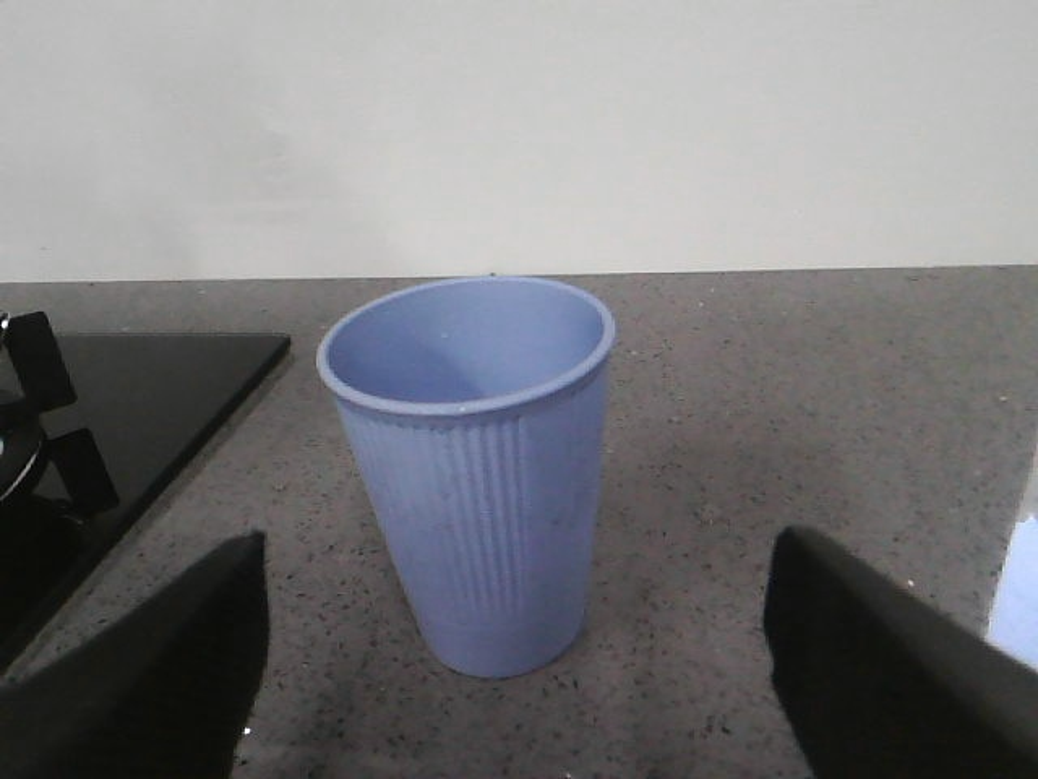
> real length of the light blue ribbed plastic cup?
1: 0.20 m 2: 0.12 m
2
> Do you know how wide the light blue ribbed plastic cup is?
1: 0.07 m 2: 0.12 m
1
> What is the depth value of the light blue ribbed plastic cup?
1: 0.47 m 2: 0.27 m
2
